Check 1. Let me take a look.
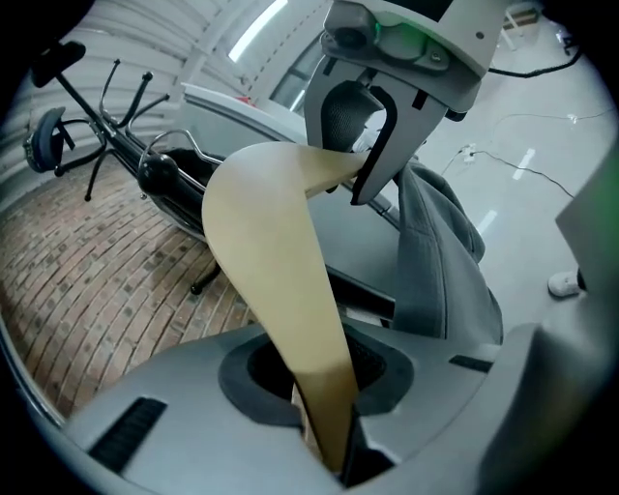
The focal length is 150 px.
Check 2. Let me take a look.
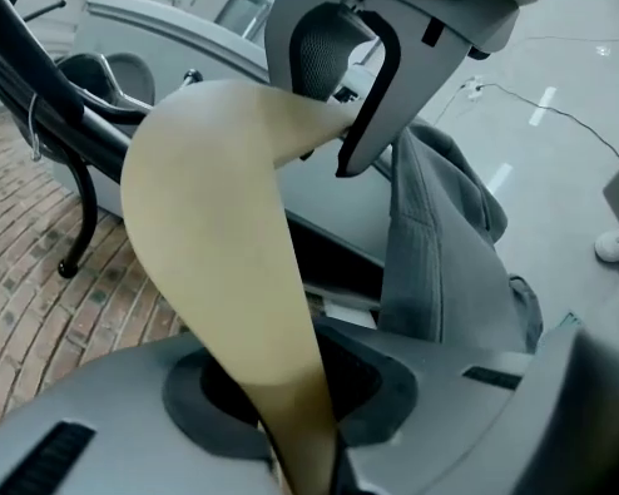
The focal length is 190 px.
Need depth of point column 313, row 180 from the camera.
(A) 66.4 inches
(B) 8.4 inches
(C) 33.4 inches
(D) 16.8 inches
D
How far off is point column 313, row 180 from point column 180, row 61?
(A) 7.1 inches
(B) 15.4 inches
B
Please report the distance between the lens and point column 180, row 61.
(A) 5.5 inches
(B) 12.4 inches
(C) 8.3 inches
C
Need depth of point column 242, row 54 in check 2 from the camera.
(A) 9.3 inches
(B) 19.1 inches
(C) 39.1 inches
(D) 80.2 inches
A
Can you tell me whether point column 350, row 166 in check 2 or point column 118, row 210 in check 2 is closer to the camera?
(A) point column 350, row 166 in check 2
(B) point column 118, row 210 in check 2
A
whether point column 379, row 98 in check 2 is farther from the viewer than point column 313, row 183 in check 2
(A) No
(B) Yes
A
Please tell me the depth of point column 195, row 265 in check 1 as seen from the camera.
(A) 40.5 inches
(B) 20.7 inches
B
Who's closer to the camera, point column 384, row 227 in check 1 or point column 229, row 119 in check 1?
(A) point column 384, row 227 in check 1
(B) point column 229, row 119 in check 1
B
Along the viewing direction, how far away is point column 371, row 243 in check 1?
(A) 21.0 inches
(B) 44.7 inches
A
